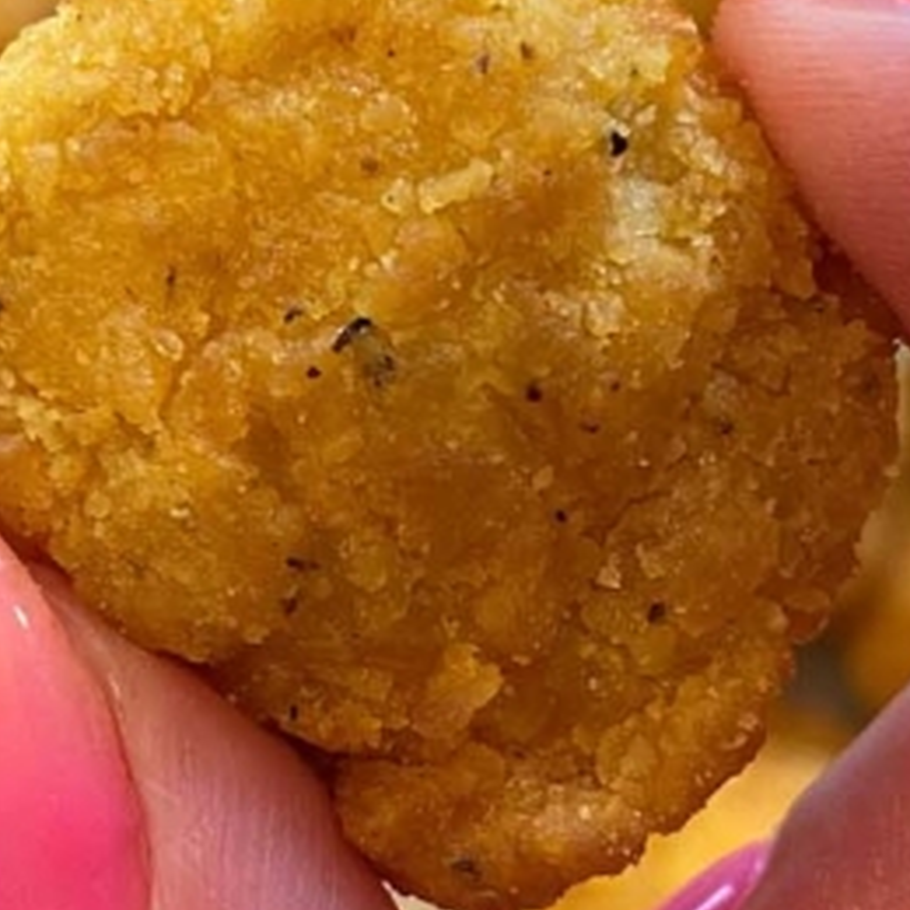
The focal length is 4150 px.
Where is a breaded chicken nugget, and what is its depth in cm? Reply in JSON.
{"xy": [397, 355], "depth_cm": 13.8}
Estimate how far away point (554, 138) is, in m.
0.139
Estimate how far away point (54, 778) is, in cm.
13.7
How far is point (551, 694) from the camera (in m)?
0.145
